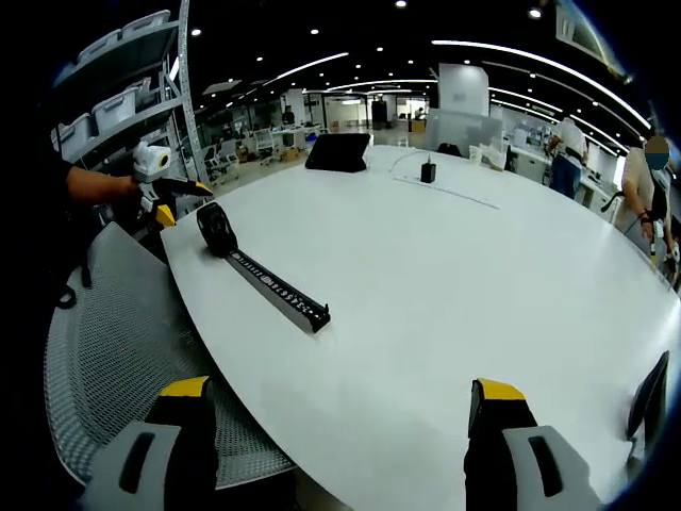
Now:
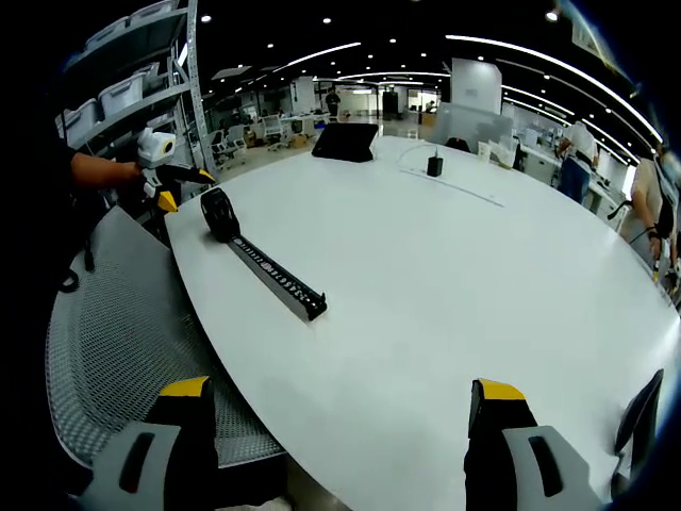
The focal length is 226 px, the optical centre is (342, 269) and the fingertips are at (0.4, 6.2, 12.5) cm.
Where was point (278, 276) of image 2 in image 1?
[278, 289]
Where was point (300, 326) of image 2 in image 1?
[303, 338]
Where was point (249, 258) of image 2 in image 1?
[248, 272]
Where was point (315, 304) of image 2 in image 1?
[319, 315]
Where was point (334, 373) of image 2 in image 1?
[340, 382]
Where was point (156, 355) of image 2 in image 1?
[157, 372]
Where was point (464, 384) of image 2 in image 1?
[465, 385]
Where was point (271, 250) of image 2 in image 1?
[269, 264]
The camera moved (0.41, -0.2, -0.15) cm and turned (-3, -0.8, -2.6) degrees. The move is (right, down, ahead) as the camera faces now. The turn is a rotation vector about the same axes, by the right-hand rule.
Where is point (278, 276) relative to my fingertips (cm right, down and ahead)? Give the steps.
In image 1: (278, 289)
Lens distortion: small
Corrected for the turn = (278, 289) rotated by (3, 0.8, 2.6) degrees = (281, 274)
Shift in x = 281 - 278 = 3 px, too small to triangulate
Depth by eye ~ 25.9 cm
Right of the camera ~ -7.6 cm
Down from the camera ~ 0.8 cm
Offset = (right, down, depth) - fingertips = (-7.6, 0.8, 25.9) - (0.4, 6.2, 12.5) = (-8.0, -5.4, 13.4) cm
Would the fingertips close on that exact spot? no
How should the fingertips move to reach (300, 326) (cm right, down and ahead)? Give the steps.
In image 1: (303, 338)
Lens distortion: small
Corrected for the turn = (303, 338) rotated by (3, 0.8, 2.6) degrees = (304, 323)
Shift in x = 304 - 300 = 4 px, too small to triangulate
Depth by eye ~ 21.8 cm
Right of the camera ~ -4.2 cm
Down from the camera ~ 5.7 cm
Offset = (right, down, depth) - fingertips = (-4.2, 5.7, 21.8) - (0.4, 6.2, 12.5) = (-4.6, -0.5, 9.3) cm
Would the fingertips close on that exact spot? no
